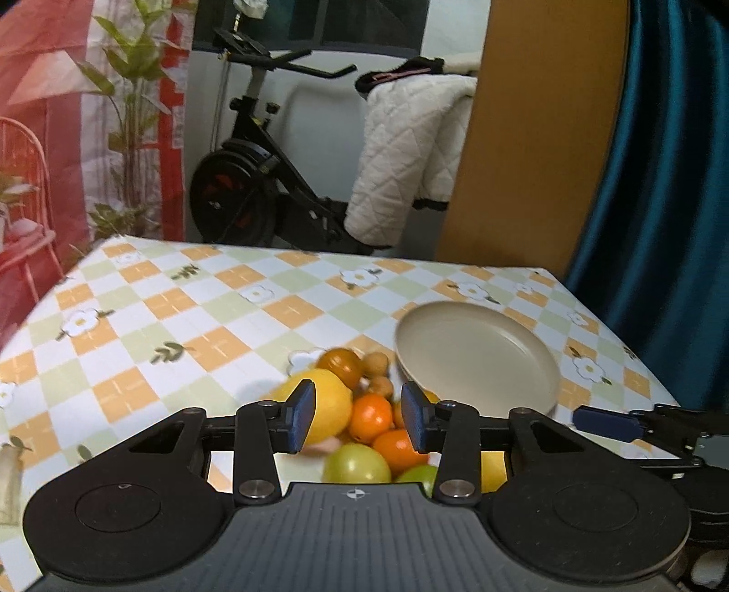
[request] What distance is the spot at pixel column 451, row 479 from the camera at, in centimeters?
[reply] It's about 6.4 centimeters away.
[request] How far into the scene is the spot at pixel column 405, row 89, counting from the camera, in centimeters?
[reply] The depth is 76.8 centimeters.
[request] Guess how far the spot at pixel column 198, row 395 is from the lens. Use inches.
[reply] Depth: 10.8 inches.
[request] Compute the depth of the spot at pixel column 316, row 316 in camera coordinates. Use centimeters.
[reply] Maybe 40.3 centimeters.
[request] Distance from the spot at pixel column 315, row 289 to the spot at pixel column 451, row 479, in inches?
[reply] 15.8 inches or so.
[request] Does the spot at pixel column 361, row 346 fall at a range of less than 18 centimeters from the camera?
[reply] no
